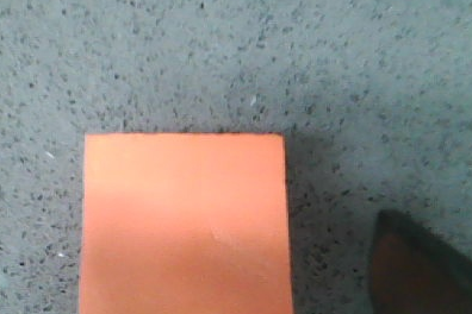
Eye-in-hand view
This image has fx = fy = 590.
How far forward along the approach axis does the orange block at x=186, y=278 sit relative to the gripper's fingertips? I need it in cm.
3.7 centimeters along the approach axis.
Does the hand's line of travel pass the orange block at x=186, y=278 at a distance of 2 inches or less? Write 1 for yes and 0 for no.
1
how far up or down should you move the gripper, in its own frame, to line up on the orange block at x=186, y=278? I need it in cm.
The gripper should go 3.3 centimeters down.
